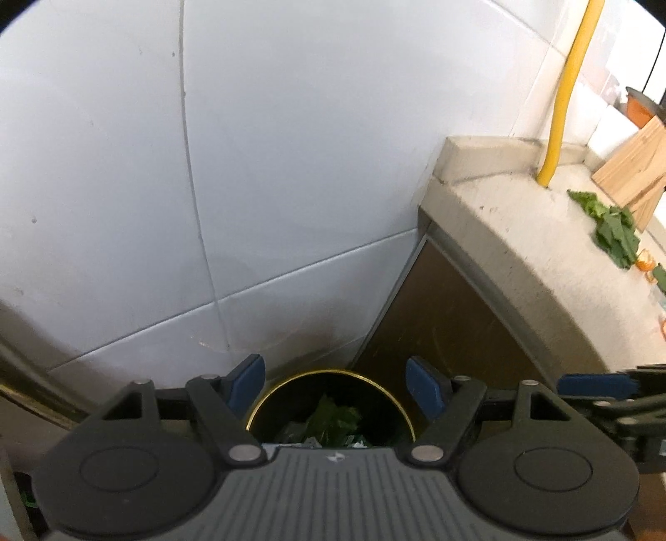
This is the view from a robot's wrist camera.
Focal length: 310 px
Q: Tell me how far into the scene the white tiled wall at (250, 167) sits, measured from the camera. A rough figure will do.
A: About 16 centimeters
Q: Locate the beige stone counter and estimate the distance from the camera (centimeters).
A: (520, 266), 21 centimeters
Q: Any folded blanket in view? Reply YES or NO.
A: NO
Q: If you measured straight from the yellow pipe at (562, 108) to the spot at pixel (415, 308) with a ruler, what would you get? A rough figure will do.
A: About 32 centimeters
Q: Tell me how far into the scene the spot at pixel (194, 163) sits, measured from the camera. A rough figure will do.
A: About 14 centimeters
Q: At which pixel can you see a brown cabinet panel, and how far away, in centimeters?
A: (450, 329), 33 centimeters
Q: Depth reading at the spot at pixel (558, 294)? A rough figure will do.
A: About 19 centimeters
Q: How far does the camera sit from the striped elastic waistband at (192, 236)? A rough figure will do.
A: There isn't a striped elastic waistband in this view.
